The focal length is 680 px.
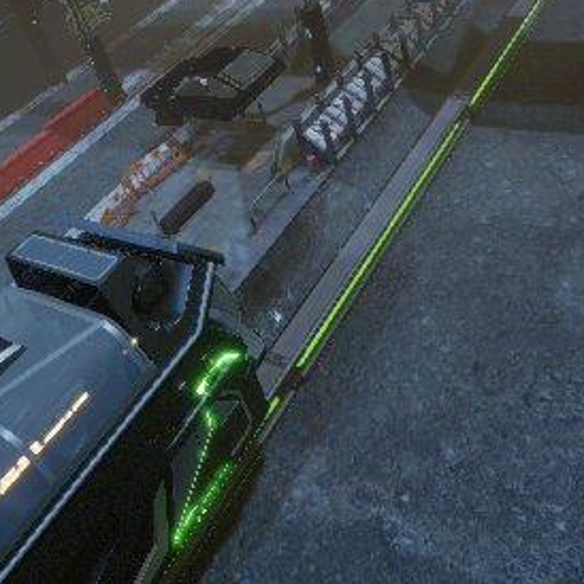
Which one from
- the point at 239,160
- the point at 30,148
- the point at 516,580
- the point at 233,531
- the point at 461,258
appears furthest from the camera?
the point at 30,148

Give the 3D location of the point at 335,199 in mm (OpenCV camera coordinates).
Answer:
(1081, -2450, 17245)

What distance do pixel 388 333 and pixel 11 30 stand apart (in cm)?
1912

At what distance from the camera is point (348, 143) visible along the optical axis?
58.9 feet

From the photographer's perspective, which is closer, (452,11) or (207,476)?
(207,476)

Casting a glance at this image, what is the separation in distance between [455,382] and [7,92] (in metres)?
20.5

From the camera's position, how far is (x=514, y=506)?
1144 cm

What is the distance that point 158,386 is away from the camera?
8.95 m

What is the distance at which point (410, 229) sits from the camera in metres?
16.7

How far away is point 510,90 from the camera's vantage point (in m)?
20.0

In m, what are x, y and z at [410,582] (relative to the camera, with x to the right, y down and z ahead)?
(1.75, 4.30, 11.01)

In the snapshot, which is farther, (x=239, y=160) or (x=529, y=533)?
(x=239, y=160)

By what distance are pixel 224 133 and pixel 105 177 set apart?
3.81 m

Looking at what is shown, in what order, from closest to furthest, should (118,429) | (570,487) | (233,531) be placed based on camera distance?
(118,429) → (570,487) → (233,531)

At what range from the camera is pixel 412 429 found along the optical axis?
42.1 ft

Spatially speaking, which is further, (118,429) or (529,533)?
(529,533)

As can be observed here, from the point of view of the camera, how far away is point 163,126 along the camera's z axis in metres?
21.3

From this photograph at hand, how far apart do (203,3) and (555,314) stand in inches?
874

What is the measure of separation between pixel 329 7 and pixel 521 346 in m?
16.9

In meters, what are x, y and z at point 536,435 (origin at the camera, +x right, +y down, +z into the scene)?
(4.12, 2.35, 12.17)

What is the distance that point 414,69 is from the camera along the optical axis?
2022cm

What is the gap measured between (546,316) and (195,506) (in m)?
7.68

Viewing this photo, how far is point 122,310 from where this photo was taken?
8550 millimetres
